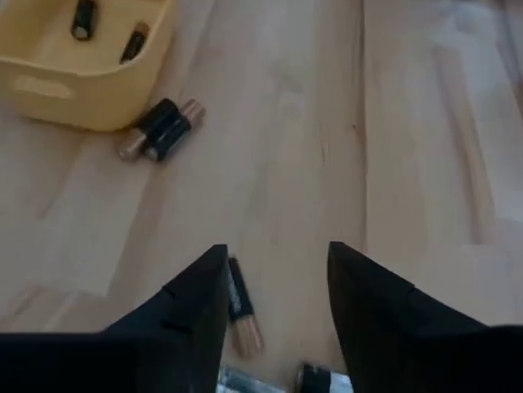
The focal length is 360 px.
If a vertical line swept across the image from left to right, which would it hit last: the small dark cylindrical battery @ (87, 16) or the Duracell battery @ (242, 320)? the Duracell battery
A gripper sweeps horizontally across the image from the left edge to the right edge. Which does it pass first, the Duracell battery @ (242, 320) or the small dark cylindrical battery @ (87, 16)? the small dark cylindrical battery
Which vertical line of a 3x3 composition grid lies closer to the black-and-copper battery @ (160, 147): left or right? left
After a quarter turn clockwise of the image, which of the small dark cylindrical battery @ (87, 16) or the Duracell battery @ (242, 320) lies closer to the right edge? the small dark cylindrical battery
Treating the image as a 2D array with row 0 at the bottom, is the black-and-copper battery @ (160, 147) in a higher-numbered row than the small dark cylindrical battery @ (87, 16)? no
